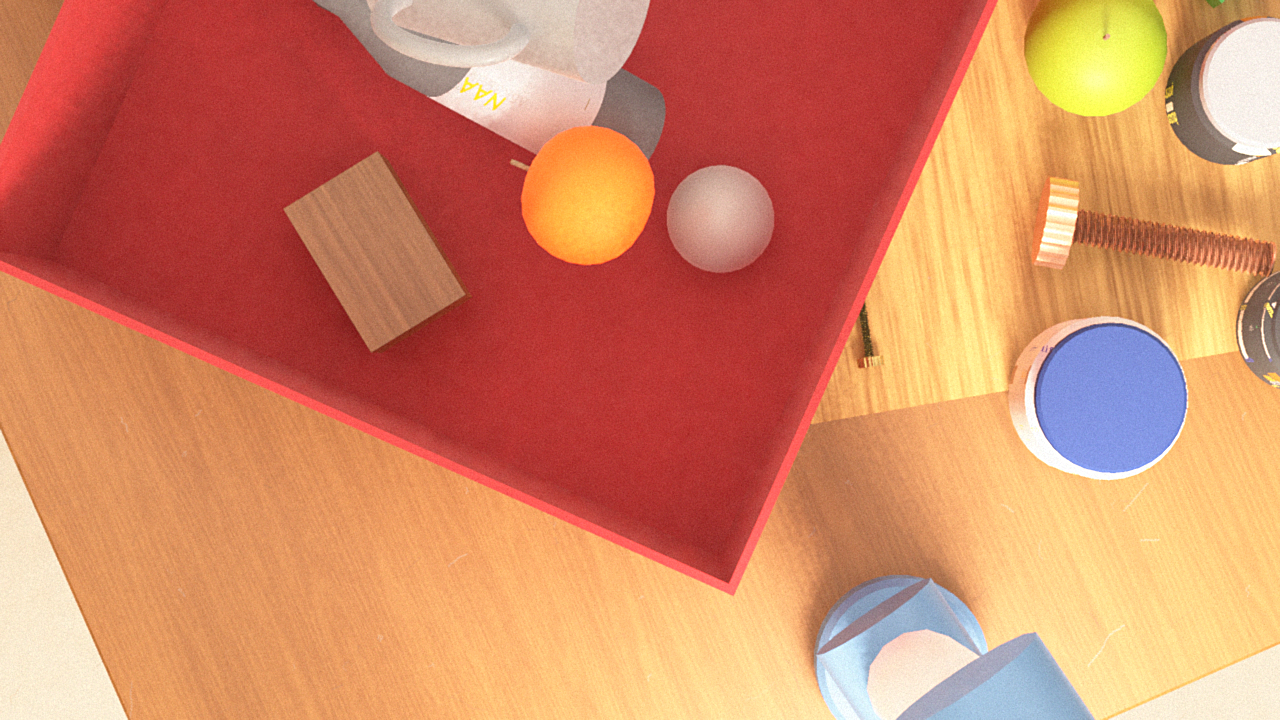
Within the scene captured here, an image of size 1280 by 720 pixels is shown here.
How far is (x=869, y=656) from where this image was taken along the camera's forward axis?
1.555 meters

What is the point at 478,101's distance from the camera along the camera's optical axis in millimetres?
1567

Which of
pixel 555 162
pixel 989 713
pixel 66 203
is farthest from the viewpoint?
pixel 66 203

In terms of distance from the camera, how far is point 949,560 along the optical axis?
169.2 cm

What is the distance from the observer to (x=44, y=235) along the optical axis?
1640 mm

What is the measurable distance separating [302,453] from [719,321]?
236 mm

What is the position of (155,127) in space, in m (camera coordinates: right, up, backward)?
(-0.261, 0.125, -1.690)

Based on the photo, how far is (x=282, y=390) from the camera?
1.472 m

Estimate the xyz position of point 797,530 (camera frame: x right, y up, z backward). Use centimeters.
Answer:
(8.5, -9.2, -169.2)

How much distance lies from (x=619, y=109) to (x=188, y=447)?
12.04 inches

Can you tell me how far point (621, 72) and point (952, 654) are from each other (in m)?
0.376

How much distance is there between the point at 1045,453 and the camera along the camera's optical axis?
1621mm

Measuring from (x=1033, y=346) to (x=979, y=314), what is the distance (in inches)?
1.87

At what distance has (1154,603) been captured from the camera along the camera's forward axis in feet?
5.552

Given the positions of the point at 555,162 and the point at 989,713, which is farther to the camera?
the point at 555,162

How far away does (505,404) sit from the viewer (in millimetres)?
1689
